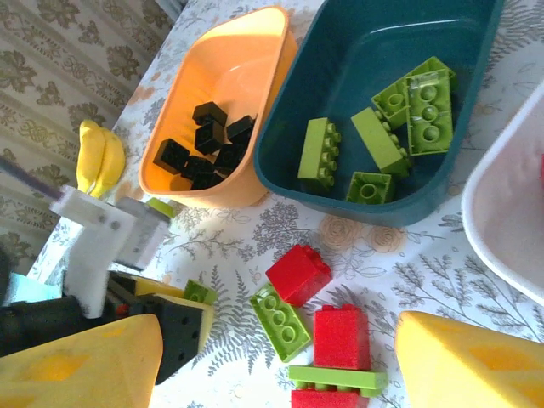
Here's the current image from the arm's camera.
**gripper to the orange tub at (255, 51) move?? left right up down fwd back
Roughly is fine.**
To get to the orange tub at (255, 51): 2 centimeters left, 7 centimeters up and 42 centimeters forward.

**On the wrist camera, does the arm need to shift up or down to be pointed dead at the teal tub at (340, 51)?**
Direction: up.

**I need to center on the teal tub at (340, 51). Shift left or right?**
Hmm, right.

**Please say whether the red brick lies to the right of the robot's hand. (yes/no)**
yes

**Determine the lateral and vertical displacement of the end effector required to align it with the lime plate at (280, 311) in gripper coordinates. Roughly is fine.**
Aligning the claw with the lime plate at (280, 311) in the end effector's frame takes 1 centimeter right and 13 centimeters down.

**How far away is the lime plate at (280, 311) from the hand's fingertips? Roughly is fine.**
19 centimeters, roughly.

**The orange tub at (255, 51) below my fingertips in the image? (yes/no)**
No.

